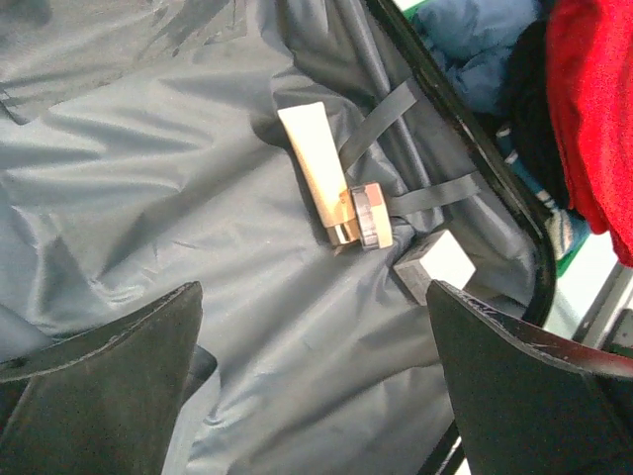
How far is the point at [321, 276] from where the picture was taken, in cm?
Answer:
39.2 cm
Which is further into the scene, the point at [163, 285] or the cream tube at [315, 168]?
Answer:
The cream tube at [315, 168]
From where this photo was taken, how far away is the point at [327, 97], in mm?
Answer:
414 mm
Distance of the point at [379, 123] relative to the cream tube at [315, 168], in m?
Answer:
0.078 m
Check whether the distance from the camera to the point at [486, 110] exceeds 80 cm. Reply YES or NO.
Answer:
NO
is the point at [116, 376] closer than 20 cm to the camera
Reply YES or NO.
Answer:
YES
